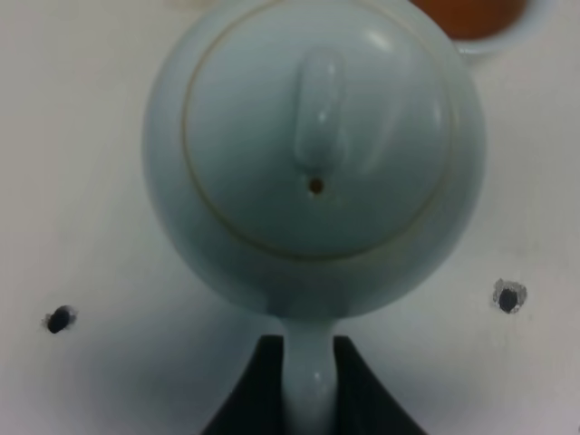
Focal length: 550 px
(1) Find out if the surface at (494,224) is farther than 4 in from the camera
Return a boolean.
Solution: true
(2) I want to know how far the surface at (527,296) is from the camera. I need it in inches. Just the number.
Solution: 7.8
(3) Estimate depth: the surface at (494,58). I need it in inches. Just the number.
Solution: 8.6
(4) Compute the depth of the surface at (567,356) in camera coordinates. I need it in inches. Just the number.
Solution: 7.6
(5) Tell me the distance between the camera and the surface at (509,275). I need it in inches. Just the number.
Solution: 7.9
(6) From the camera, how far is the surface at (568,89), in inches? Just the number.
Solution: 8.4
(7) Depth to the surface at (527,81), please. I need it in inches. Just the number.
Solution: 8.5
